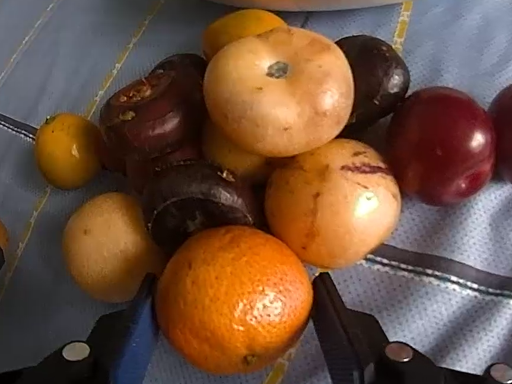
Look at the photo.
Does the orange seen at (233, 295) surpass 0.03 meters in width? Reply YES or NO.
YES.

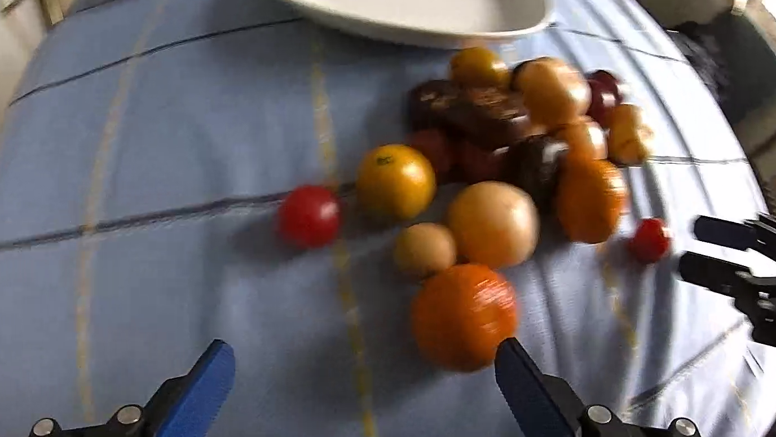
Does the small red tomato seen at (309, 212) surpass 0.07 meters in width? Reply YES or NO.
NO.

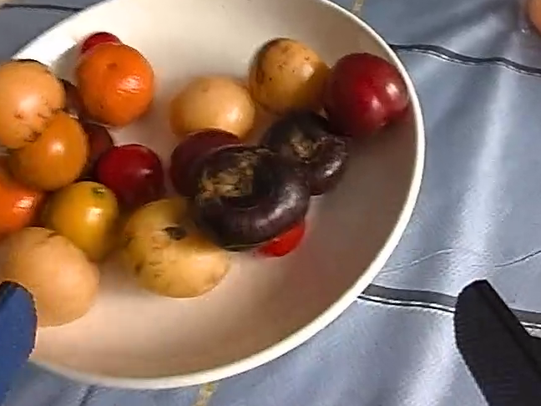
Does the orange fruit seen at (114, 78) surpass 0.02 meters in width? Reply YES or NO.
YES.

